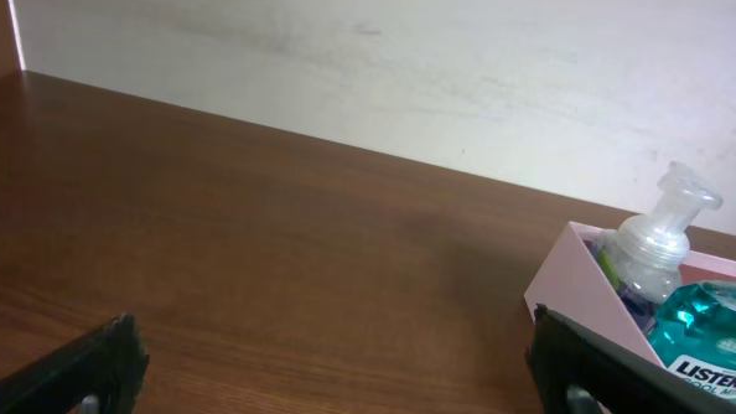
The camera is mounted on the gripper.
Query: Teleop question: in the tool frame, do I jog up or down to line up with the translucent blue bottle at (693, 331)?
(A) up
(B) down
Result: B
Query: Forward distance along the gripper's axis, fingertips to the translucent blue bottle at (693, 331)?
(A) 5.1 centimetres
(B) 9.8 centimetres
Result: B
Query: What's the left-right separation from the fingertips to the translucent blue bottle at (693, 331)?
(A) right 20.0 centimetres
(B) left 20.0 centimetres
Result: A
